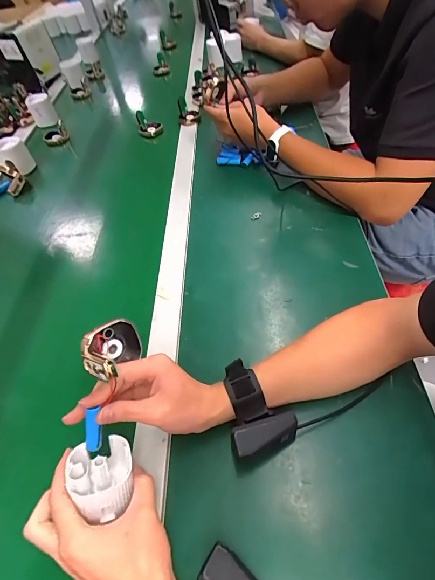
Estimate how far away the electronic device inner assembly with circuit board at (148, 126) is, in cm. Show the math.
Edges: (135, 114), (162, 131)
Actual size ≈ 8.2 cm
Size in the image = √((162 − 135)² + (131 − 114)²) = 32 px
Focal length ≈ 350 px
Distance = focal length × actual size ÷ size in the image = 350 × 8.2 ÷ 32 = 89.7 cm
